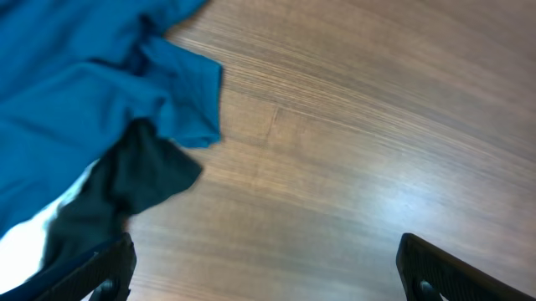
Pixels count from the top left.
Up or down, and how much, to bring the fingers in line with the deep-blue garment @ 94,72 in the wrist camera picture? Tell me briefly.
2.9 centimetres up relative to the gripper axis.
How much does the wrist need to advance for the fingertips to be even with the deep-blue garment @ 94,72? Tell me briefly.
Approx. 17.9 centimetres.
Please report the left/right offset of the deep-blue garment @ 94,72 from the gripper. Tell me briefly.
Best guess: 15.8 centimetres left.
